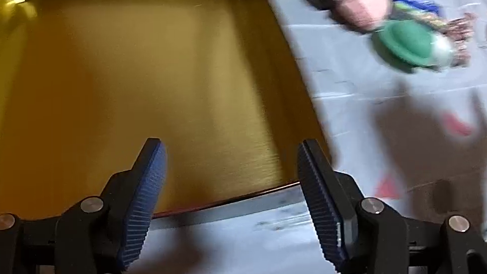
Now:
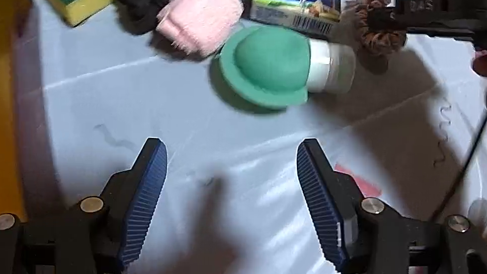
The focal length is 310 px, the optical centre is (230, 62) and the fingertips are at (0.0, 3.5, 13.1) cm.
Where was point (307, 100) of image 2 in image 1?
[427, 70]
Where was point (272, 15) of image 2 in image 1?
[404, 17]
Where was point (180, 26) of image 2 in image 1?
[363, 6]
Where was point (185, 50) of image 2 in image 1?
[357, 24]
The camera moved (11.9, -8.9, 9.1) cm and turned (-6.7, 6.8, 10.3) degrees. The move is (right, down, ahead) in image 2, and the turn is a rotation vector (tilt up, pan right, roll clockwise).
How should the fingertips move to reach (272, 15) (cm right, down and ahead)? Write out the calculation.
Match in image 1: (404, 17)
Lens distortion: too large to triangulate
Depth ≈ 25.0 cm
Right of the camera = (x − centre x) × depth ÷ focal length = (272 − 230) × 25.0 ÷ 310 = 3.4 cm
Down from the camera = (y − centre y) × depth ÷ focal length = (15 − 62) × 25.0 ÷ 310 = -3.8 cm
Offset = (right, down, depth) − fingertips = (3.4, -3.8, 25.0) − (0.0, 3.5, 13.1) = (3.4, -7.3, 11.9) cm
Would closing now pinch that exact spot? no
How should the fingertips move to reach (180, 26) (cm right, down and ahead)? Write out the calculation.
Match in image 1: (363, 6)
Lens distortion: too large to triangulate
Depth ≈ 21.1 cm
Right of the camera = (x − centre x) × depth ÷ focal length = (180 − 230) × 21.1 ÷ 310 = -3.4 cm
Down from the camera = (y − centre y) × depth ÷ focal length = (26 − 62) × 21.1 ÷ 310 = -2.5 cm
Offset = (right, down, depth) − fingertips = (-3.4, -2.5, 21.1) − (0.0, 3.5, 13.1) = (-3.4, -6.0, 8.0) cm
Would closing now pinch that exact spot? no
